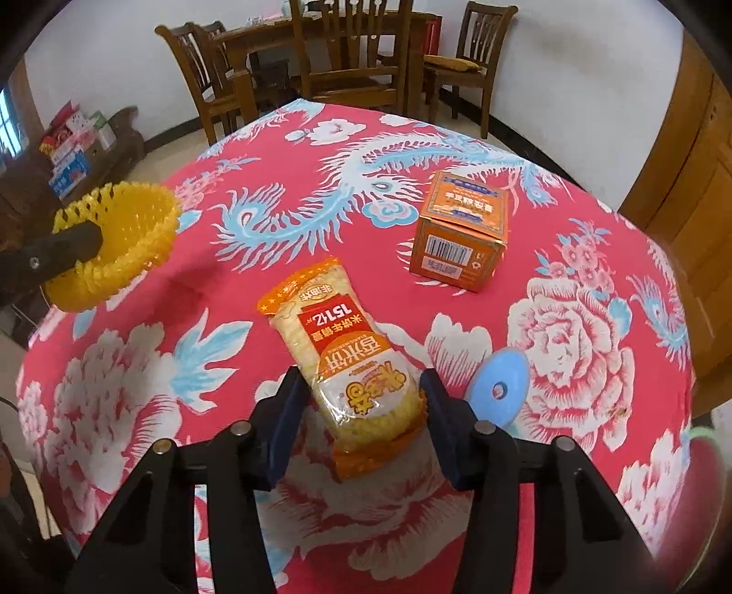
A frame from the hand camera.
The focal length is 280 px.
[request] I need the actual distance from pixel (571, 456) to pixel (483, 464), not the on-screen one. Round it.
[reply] approx. 3 centimetres
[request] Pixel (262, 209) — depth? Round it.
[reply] approx. 20 centimetres
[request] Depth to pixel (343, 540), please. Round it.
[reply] approx. 9 centimetres
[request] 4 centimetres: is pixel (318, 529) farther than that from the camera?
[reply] yes
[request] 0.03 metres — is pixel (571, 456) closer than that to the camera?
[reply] no
